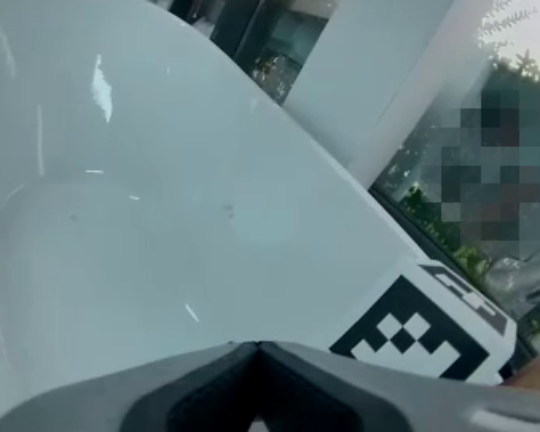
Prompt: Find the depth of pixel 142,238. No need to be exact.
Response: about 58 cm

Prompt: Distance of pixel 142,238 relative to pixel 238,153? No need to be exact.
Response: about 34 cm

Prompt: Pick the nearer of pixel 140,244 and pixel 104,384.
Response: pixel 104,384

